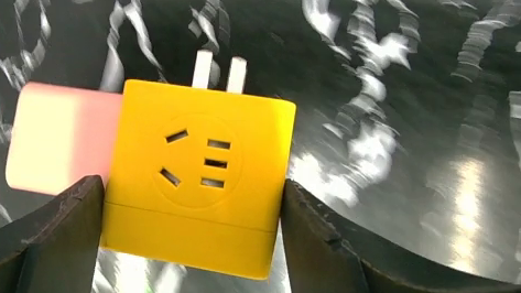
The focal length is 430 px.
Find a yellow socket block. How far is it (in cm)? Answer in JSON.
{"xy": [201, 163], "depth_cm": 14.1}
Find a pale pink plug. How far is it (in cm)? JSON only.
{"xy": [63, 134], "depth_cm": 15.7}
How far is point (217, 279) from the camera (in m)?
0.222
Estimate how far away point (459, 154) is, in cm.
21.6
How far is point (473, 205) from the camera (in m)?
0.219
